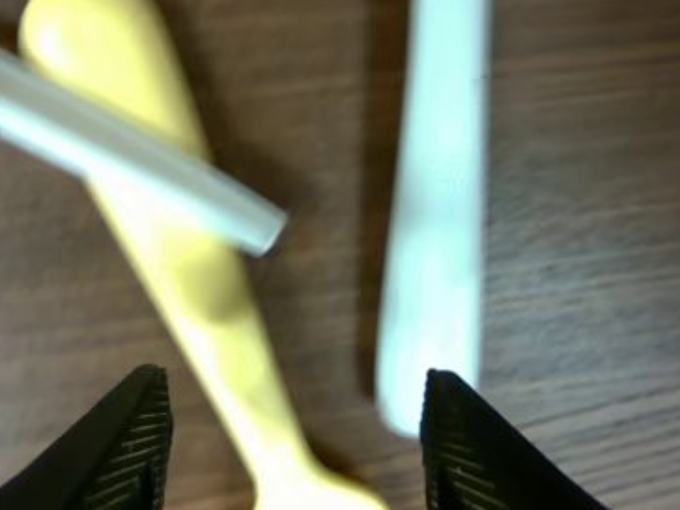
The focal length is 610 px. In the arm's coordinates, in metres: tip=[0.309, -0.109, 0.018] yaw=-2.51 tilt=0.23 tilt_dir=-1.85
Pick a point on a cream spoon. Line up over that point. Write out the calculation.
Cream spoon: pixel (193, 260)
Going straight down, the gripper lands at: (268, 302)
Offset right in the picture ≈ -0.014 m
Offset up in the picture ≈ 0.014 m
Picture right, in the arm's axes = (cos(yaw), sin(yaw)) = (cos(-2.51), sin(-2.51)) = (-0.807, -0.590)
Picture up, in the arm's axes = (-sin(yaw), cos(yaw)) = (0.590, -0.807)
Move = offset right × picture right + offset up × picture up = -0.014 × (-0.807, -0.590) + 0.014 × (0.590, -0.807) = (0.020, -0.003) m
Target = tip + move = (0.309, -0.109) + (0.020, -0.003) = (0.329, -0.112) m
Distance to move = √(0.020² + (-0.003)²) = 0.02022 m
Already lined up (within 0.02 m)? 0.02022 ≥ 0.02, so no
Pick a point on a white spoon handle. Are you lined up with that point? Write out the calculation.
White spoon handle: pixel (438, 213)
Going straight down, the gripper lands at: (268, 302)
Offset right in the picture ≈ 0.034 m
Offset up in the picture ≈ 0.019 m
Picture right, in the arm's axes = (cos(yaw), sin(yaw)) = (cos(-2.51), sin(-2.51)) = (-0.807, -0.590)
Picture up, in the arm's axes = (-sin(yaw), cos(yaw)) = (0.590, -0.807)
Move = offset right × picture right + offset up × picture up = 0.034 × (-0.807, -0.590) + 0.019 × (0.590, -0.807) = (-0.016, -0.035) m
Target = tip + move = (0.309, -0.109) + (-0.016, -0.035) = (0.293, -0.144) m
Distance to move = √((-0.016)² + (-0.035)²) = 0.038 m
Lined up (within 0.02 m)? 0.038 ≥ 0.02, so no
